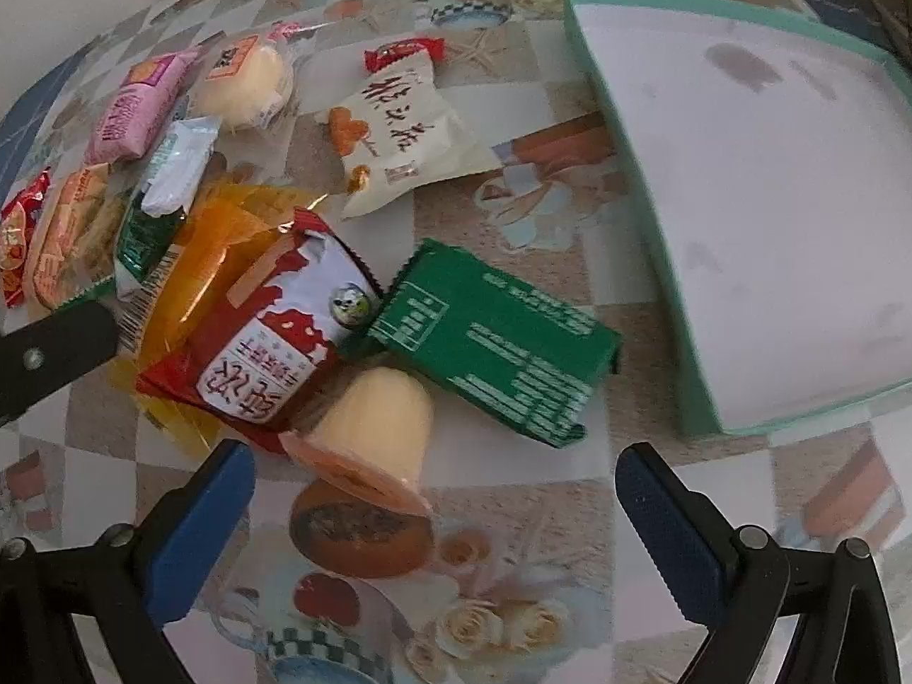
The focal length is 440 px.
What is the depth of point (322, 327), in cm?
13.8
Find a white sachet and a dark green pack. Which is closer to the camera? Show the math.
White sachet: pixel (403, 129), depth ≈ 17.0 cm
Dark green pack: pixel (502, 348), depth ≈ 12.7 cm
Compare the depths: 12.7 < 17.0
Closer to the camera: dark green pack
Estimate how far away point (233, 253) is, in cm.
14.8
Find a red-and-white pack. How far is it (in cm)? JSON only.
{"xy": [276, 341], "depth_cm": 13.0}
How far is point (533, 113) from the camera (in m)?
0.187
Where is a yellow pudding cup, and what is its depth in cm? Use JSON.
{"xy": [382, 426], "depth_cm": 12.0}
